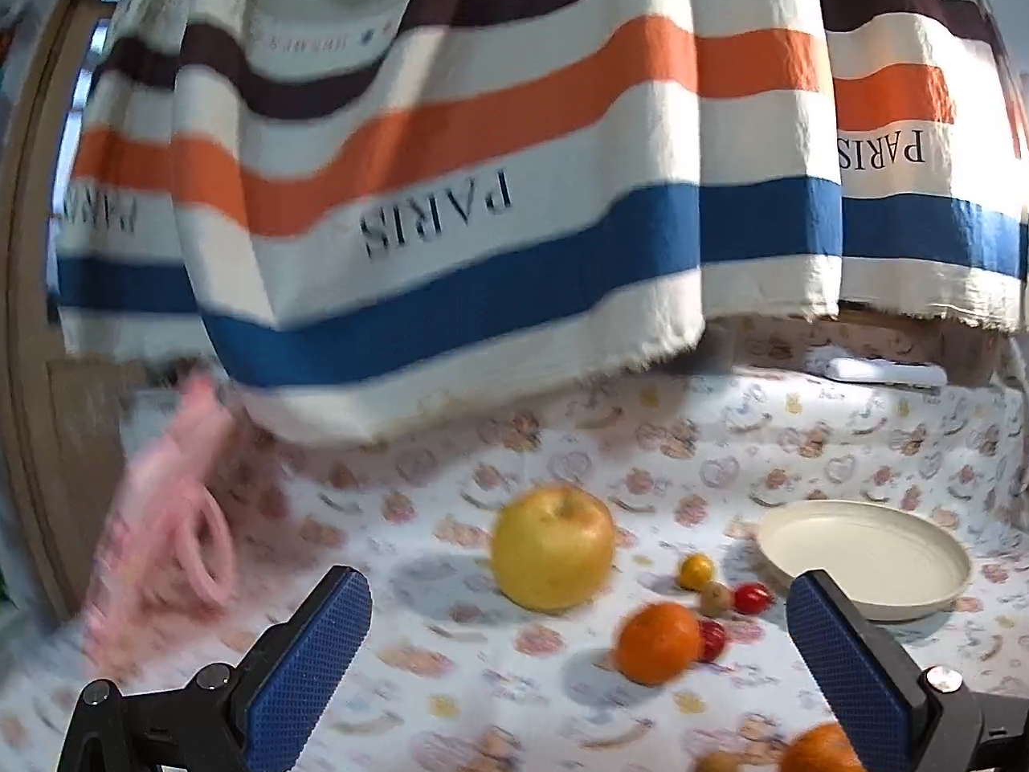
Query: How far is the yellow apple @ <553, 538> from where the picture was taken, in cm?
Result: 30.4 centimetres from the camera.
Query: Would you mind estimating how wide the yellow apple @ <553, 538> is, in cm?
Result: Maybe 8.2 centimetres.
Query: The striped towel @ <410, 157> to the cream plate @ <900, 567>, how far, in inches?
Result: About 20.4 inches, straight-line.
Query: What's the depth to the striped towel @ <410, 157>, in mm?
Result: The depth is 320 millimetres.
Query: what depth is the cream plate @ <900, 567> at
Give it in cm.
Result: The camera is 34.1 centimetres from the cream plate @ <900, 567>.
